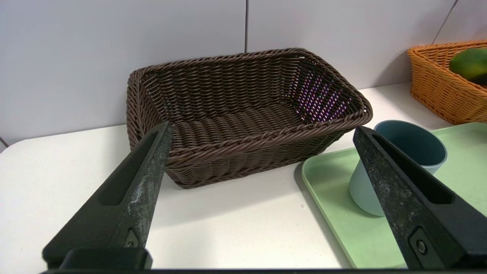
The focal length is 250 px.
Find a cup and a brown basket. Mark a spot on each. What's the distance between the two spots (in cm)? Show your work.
Cup: pixel (420, 145), depth ≈ 27.2 cm
Brown basket: pixel (257, 107), depth ≈ 45.0 cm
Gap across the image ≈ 18.3 cm
Depth gap = 45.0 − 27.2 = 17.8 cm
Straight-line distance = √(gap across the image² + depth gap²) = √(18.3² + 17.8²) = 25.5 cm
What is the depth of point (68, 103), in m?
0.376
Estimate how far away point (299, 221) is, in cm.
30.1
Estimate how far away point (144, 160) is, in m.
0.091
